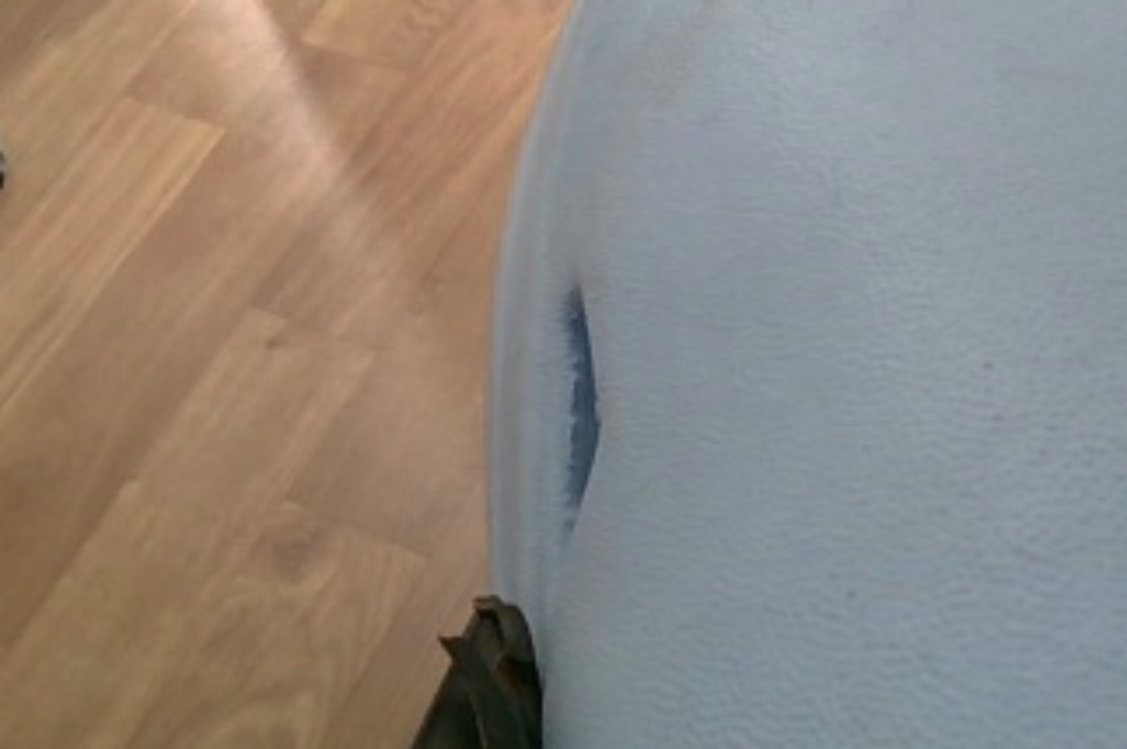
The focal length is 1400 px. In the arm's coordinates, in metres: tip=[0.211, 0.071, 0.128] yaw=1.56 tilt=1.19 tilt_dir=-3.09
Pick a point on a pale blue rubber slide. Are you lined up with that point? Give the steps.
Pale blue rubber slide: at (1055, 295)
Spot straight below the gripper: (543, 640)
Offset right in the picture ≈ 0.026 m
Offset up in the picture ≈ -0.003 m
Picture right, in the arm's axes = (cos(yaw), sin(yaw)) = (cos(1.56), sin(1.56)) = (0.011, 1.000)
Picture up, in the arm's axes = (-sin(yaw), cos(yaw)) = (-1.000, 0.011)
Move = offset right · picture right + offset up · picture up = 0.026 · (0.011, 1.000) + (-0.003) · (-1.000, 0.011) = (0.003, 0.026) m
New position = tip + move = (0.211, 0.071) + (0.003, 0.026) = (0.214, 0.097) m
Distance to move = √(0.003² + 0.026²) = 0.026 m
Lined up (within 0.02 m)? 0.026 ≥ 0.02, so no
